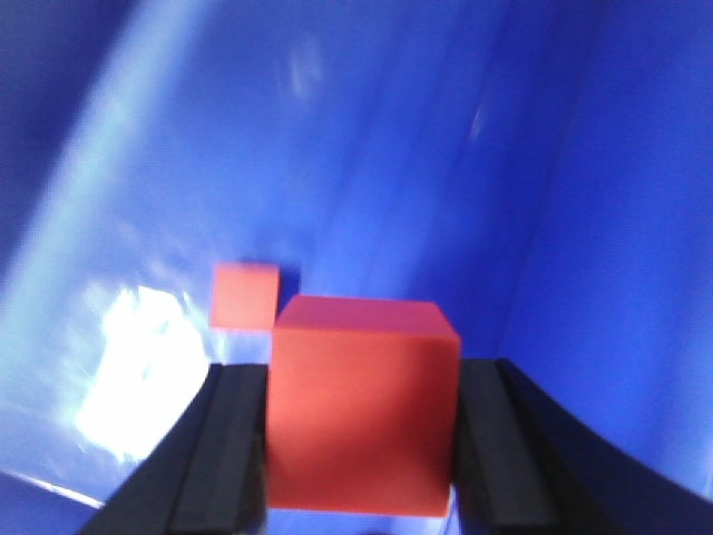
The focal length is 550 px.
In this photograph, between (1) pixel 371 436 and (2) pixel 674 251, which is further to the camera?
(2) pixel 674 251

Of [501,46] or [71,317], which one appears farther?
[501,46]

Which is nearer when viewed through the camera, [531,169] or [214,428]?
[214,428]

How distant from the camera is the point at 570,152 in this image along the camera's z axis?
0.355 meters

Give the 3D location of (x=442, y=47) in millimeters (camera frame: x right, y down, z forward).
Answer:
(56, -132, 363)

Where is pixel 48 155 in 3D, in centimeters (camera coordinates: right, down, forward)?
(-18.0, -5.5, 32.4)

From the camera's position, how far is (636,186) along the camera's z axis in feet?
0.892

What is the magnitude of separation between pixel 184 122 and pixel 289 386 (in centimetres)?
27.5

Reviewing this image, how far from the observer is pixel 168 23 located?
0.345 meters

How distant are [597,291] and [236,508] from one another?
23.8 centimetres

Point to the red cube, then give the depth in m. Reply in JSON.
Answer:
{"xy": [363, 428], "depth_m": 0.101}

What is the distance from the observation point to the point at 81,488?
30.5cm

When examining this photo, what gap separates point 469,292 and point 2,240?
10.75 inches

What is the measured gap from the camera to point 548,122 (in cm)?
36.3

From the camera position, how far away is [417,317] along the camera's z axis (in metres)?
0.115

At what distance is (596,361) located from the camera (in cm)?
25.2

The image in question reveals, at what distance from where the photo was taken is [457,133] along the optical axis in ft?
1.167
